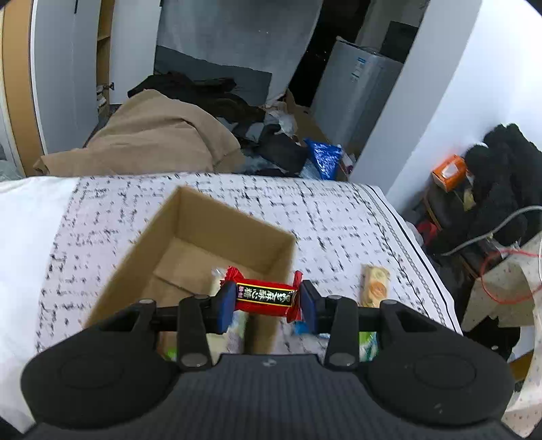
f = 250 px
Q: Please tell me the depth of the tan blanket at (152,135) as seen from the camera. Give it in inches.
A: approx. 21.8 in
Q: Please tell me the depth of the orange biscuit pack at (374,286) as seen from the camera. Give it in inches.
A: approx. 13.4 in
Q: Please tell me the depth of the orange box at (449,173) as seen from the camera. Give it in inches.
A: approx. 29.1 in
Q: Please tell me the depth of the patterned cloth at (339,210) as seen from the camera. Give it in inches.
A: approx. 18.1 in
Q: Please tell me the depth of the red candy bar at (264,295) as seen from the camera. Give it in inches.
A: approx. 5.1 in
Q: Please tell me the depth of the blue bag at (325,157) as seen from the camera. Give it in inches.
A: approx. 42.9 in
Q: What depth would a depth sensor at the camera report for the open cardboard box at (189,237) in inches?
A: approx. 12.6 in
Q: Is the surface at (439,183) nearer the camera than the surface at (231,372), or is it the reverse?
A: the surface at (231,372)
